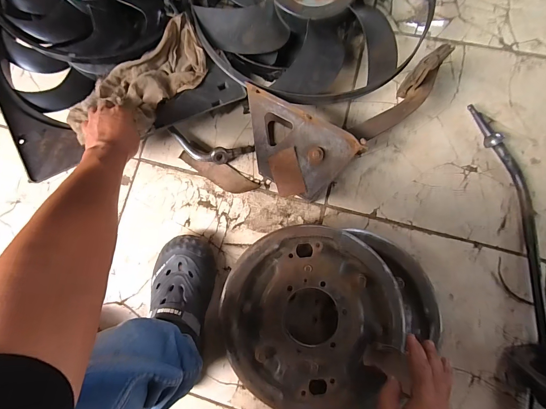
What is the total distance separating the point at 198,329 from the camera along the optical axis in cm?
49.7

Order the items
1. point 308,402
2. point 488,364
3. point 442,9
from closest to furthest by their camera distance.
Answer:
point 308,402
point 488,364
point 442,9

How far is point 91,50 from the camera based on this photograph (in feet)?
1.681

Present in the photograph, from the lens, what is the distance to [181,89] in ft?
1.850

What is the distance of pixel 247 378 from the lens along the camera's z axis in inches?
18.71

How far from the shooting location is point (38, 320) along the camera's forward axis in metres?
0.180

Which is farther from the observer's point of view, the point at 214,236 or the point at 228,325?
the point at 214,236

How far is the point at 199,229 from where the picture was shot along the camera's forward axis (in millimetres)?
586

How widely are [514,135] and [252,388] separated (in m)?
0.653

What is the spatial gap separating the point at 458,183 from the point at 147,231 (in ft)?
2.016

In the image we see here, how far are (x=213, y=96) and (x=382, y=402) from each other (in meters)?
0.547

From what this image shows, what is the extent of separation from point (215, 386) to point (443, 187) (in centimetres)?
56.1

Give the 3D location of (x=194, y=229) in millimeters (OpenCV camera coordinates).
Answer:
(-162, 50, 587)

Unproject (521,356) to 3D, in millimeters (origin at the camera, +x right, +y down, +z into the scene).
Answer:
(400, 246, 518)

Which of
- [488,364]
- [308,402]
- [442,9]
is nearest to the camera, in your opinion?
[308,402]

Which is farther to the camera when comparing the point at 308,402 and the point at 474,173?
the point at 474,173

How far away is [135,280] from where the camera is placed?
1.872 ft

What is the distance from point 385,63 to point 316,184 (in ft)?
0.825

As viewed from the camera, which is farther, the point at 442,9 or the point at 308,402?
the point at 442,9

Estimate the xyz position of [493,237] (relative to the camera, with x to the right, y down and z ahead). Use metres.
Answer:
(0.394, 0.059, 0.566)

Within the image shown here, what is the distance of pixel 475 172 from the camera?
0.586 m

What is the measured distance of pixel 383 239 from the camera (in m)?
0.540

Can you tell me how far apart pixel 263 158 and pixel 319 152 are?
0.334 ft
